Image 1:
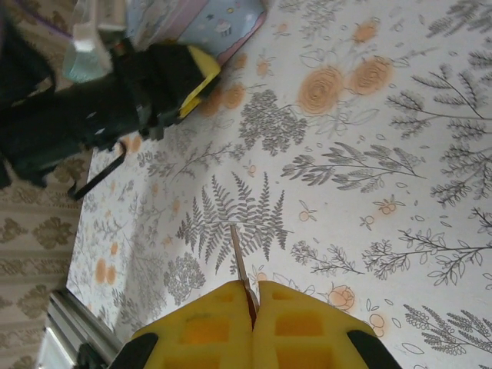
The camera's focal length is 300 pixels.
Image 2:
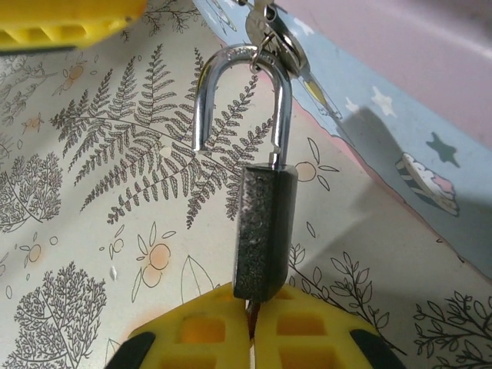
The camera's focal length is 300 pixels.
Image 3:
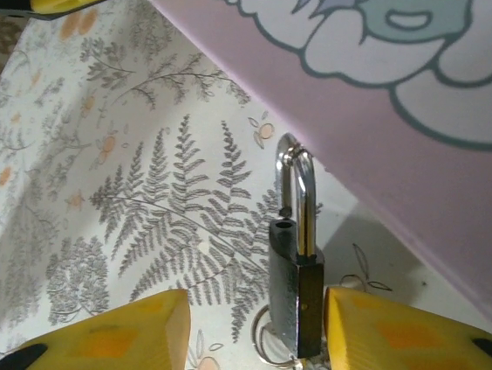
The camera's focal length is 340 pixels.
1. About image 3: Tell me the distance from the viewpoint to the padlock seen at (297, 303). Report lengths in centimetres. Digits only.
9.3
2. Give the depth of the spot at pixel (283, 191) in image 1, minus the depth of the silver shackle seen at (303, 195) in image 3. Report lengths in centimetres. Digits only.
16.9
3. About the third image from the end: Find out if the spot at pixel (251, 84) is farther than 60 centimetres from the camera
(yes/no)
no
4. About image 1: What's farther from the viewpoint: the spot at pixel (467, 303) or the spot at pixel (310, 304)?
spot at pixel (467, 303)
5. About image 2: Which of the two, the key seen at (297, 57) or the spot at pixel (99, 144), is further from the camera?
spot at pixel (99, 144)
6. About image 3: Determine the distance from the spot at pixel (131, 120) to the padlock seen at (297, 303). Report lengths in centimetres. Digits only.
16.9
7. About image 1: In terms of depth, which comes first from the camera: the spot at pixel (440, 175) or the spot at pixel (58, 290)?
spot at pixel (440, 175)
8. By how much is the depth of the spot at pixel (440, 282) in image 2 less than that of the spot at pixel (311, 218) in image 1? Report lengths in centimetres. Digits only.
15.3
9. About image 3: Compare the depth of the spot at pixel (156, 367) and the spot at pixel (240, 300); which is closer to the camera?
spot at pixel (156, 367)
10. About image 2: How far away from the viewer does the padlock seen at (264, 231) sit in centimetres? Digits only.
6.9
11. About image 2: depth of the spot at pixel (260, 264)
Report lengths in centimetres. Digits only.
7.0
